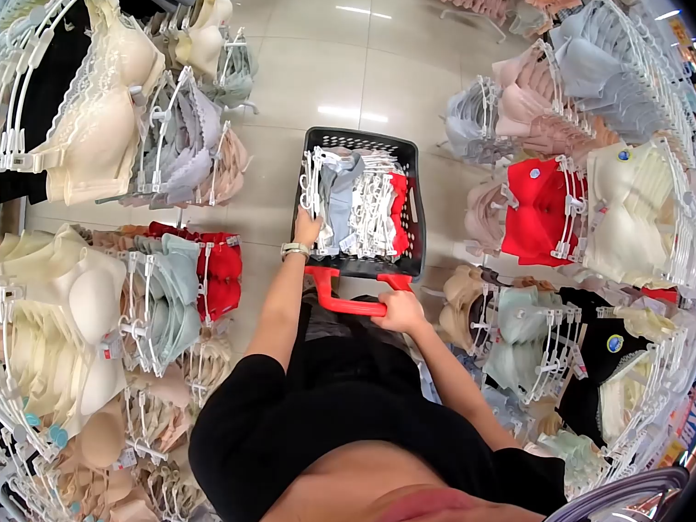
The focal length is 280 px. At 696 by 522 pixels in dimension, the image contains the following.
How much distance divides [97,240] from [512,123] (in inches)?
49.91

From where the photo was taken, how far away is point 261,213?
1284 mm

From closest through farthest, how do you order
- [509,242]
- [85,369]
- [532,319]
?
[85,369] < [532,319] < [509,242]

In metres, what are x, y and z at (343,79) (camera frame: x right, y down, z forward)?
(0.000, -0.961, 1.282)

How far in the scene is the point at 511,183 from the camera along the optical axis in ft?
2.39

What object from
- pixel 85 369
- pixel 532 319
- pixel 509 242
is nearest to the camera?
pixel 85 369

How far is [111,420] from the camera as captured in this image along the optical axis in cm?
35.8

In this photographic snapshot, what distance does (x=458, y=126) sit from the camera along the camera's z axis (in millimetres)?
938

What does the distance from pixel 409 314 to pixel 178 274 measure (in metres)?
0.49

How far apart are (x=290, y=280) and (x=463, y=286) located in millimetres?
755

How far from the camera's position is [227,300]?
2.953 feet

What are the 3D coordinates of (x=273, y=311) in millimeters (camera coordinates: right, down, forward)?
(-121, 84, 448)

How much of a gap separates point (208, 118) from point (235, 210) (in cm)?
80.5

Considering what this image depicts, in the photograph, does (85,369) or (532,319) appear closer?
(85,369)

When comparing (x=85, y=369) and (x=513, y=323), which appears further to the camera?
(x=513, y=323)

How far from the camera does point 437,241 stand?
1.47 metres

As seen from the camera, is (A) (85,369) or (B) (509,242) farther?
(B) (509,242)

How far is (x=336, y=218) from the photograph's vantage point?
0.85 m

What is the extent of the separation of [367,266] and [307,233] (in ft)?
1.06

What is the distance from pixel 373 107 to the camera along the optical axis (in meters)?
1.34

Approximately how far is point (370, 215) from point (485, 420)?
0.70 metres

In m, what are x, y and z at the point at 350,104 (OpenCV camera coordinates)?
(0.028, -0.809, 1.306)

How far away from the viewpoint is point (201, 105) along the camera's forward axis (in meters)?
0.49
